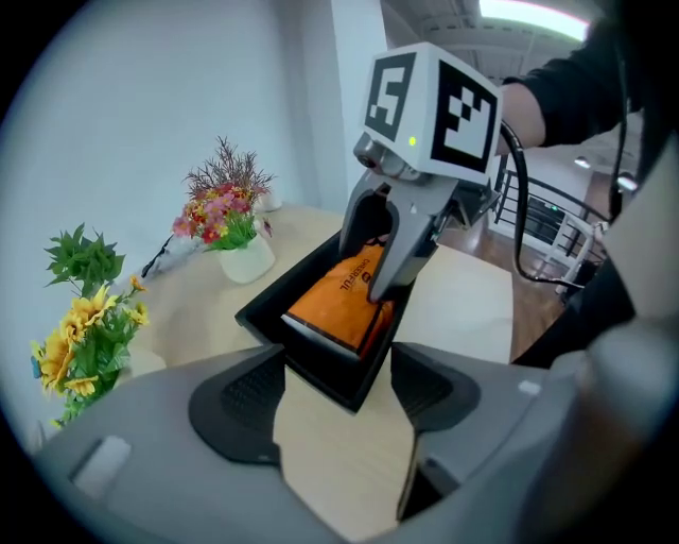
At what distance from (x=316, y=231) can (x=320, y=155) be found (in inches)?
28.38

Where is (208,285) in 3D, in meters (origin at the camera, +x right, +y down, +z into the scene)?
(-0.306, 0.036, 0.312)

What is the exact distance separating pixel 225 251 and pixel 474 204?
14.29 inches

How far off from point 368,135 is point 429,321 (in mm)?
244

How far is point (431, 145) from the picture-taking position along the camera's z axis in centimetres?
7.1

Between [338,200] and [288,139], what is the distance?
0.477 metres

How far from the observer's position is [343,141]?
2.397ft

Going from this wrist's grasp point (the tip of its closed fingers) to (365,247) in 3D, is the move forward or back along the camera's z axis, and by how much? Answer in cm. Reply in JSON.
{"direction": "forward", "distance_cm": 9.0}

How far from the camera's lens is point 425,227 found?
108mm

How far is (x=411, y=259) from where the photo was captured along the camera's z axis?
0.119 metres

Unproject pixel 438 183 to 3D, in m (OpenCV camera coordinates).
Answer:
(0.073, -0.064, 0.099)

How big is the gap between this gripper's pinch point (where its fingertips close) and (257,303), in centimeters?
9.6

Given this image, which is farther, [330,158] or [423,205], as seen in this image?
[330,158]

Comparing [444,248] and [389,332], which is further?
[444,248]

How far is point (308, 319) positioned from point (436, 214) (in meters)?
0.135

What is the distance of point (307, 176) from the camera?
93.8 centimetres

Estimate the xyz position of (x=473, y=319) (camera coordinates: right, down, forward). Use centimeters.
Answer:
(21.2, 7.8, 20.3)

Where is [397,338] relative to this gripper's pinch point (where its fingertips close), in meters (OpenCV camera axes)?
(0.070, 0.040, 0.091)

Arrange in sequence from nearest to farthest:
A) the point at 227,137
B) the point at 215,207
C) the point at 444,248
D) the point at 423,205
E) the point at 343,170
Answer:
the point at 423,205, the point at 215,207, the point at 444,248, the point at 227,137, the point at 343,170

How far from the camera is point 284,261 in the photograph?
0.357 metres

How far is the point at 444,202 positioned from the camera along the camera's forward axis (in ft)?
0.320

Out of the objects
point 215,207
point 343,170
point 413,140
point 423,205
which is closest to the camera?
point 413,140

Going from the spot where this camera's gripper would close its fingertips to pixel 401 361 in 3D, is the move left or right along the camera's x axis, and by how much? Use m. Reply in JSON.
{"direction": "right", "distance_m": 0.018}

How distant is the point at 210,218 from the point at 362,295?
0.774ft

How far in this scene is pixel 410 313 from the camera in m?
0.228

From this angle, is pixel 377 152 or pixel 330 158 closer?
pixel 377 152

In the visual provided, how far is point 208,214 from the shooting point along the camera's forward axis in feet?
0.596
